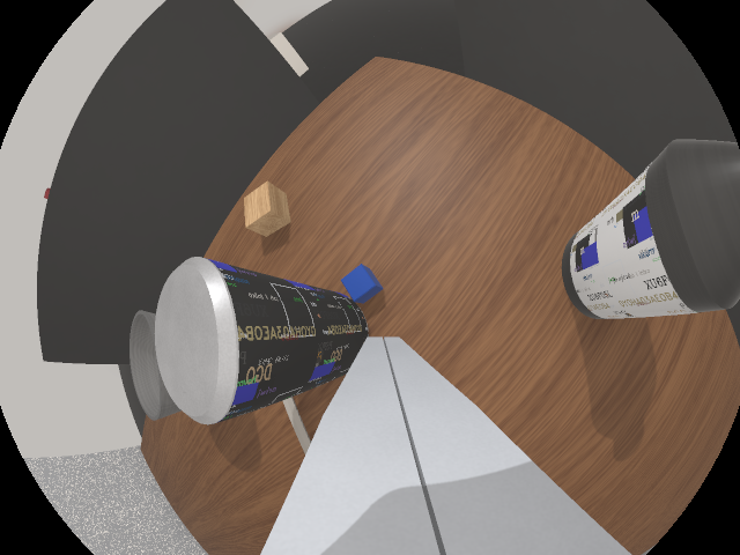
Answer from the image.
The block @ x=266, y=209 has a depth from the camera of 19.0 cm.
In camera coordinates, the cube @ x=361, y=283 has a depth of 16.1 cm.
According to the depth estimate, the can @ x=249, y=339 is 6.8 cm from the camera.
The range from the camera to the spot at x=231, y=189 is 52.0 cm.
